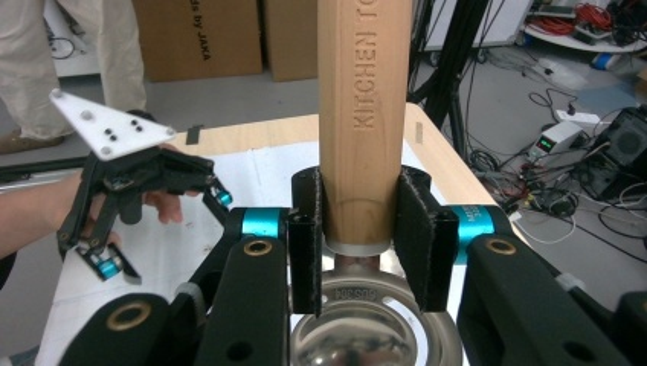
The distance between the camera and pixel column 554, row 160 comes out to 4.7 ft.
Pixel column 215, row 191 and pixel column 554, row 160 sit about 5.2 ft from each other.
In this photo, of pixel column 215, row 191 and pixel column 272, row 23, the one closer to the camera is pixel column 215, row 191.
The photo places pixel column 177, row 72 at a depth of 6.0 ft.
Looking through the camera, pixel column 359, row 208 is about 0.3 ft away.
